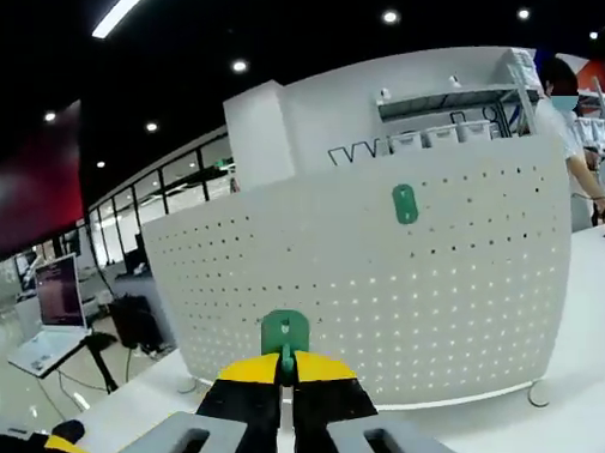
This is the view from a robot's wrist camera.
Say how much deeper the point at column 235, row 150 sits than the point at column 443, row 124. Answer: My estimate is 0.532 m.
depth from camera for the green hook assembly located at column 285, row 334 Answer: Depth: 0.121 m.
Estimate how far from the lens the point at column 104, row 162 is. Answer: Approximately 3.544 m.
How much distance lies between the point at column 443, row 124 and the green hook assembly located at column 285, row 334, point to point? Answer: Around 2.792 m, point to point.
